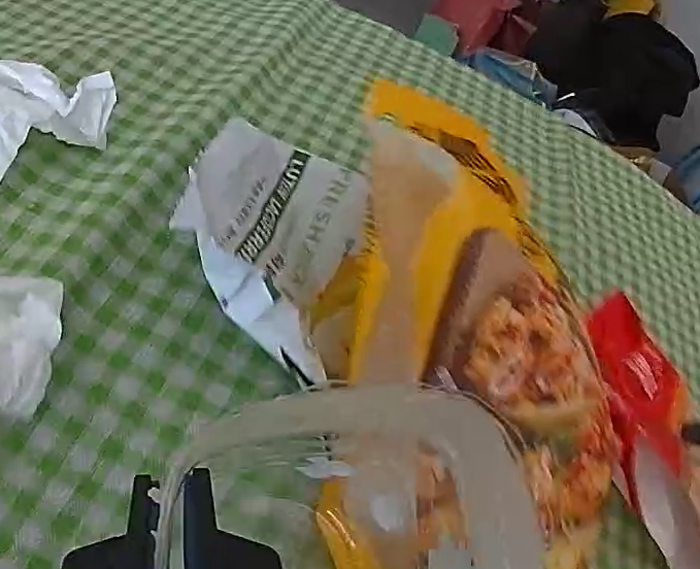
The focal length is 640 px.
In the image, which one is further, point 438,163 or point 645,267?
point 645,267

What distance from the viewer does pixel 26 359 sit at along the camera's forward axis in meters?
0.15

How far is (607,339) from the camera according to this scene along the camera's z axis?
10.93 inches

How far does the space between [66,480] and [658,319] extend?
32.7cm

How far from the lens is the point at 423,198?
0.18 metres

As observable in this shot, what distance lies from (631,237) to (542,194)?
7.7 centimetres

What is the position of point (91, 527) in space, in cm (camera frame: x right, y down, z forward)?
(-6.9, 6.8, 15.5)

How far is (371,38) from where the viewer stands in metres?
0.43

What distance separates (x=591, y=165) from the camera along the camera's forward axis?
43.6 cm

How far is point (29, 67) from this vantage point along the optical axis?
0.733ft

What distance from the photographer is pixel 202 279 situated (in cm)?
22.7

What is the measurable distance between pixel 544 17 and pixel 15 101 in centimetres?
186.3

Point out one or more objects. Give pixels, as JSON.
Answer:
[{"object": "clear container", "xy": [365, 517]}, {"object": "white-green wrapper", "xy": [257, 241]}]

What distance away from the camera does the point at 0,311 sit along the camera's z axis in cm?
15.9

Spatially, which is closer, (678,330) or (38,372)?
(38,372)

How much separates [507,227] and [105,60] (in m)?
0.23

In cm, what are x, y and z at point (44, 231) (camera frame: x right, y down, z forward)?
(-11.1, -2.1, 21.3)

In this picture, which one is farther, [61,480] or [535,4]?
[535,4]
